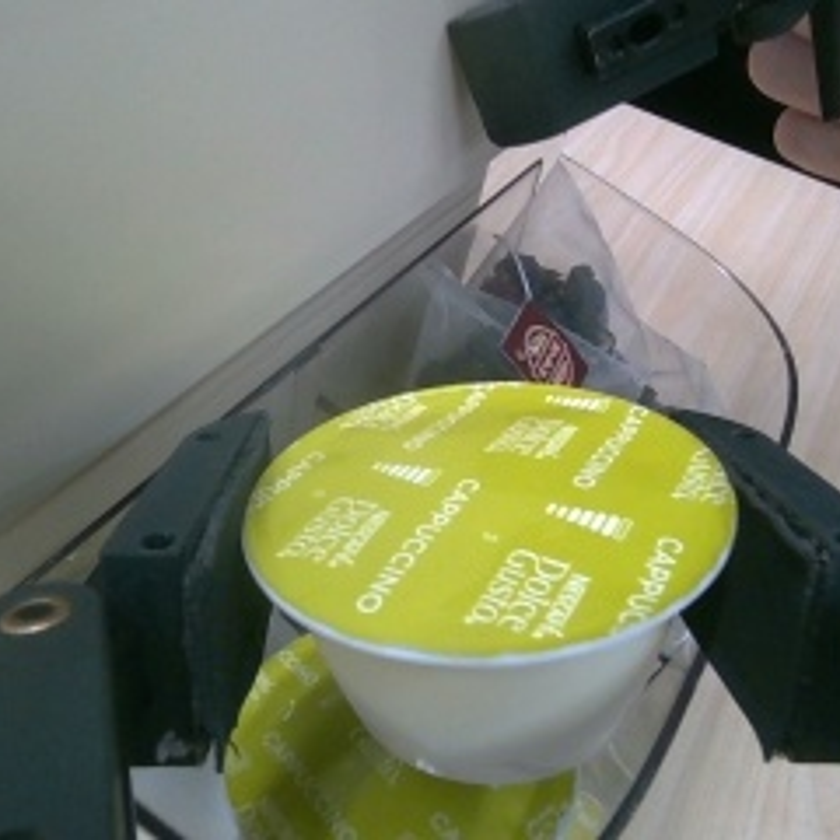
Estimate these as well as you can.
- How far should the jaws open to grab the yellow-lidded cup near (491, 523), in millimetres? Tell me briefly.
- In reality, the yellow-lidded cup near (491, 523) is 45 millimetres wide.
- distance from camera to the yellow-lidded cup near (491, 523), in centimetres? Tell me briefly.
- From where the picture was taken, the yellow-lidded cup near (491, 523) is about 7.6 centimetres away.
